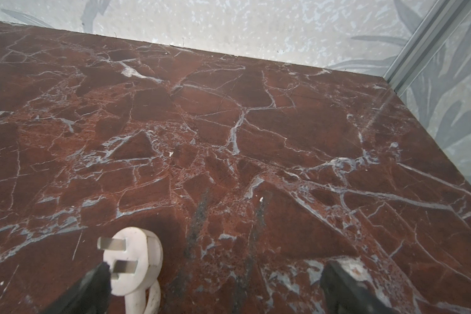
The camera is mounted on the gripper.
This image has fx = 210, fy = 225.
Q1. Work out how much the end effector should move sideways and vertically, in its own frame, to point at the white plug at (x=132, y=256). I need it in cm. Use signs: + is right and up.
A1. (-5.0, -2.8)

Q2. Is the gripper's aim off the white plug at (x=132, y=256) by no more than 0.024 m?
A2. No.

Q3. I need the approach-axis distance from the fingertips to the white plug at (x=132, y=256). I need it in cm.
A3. 3.1

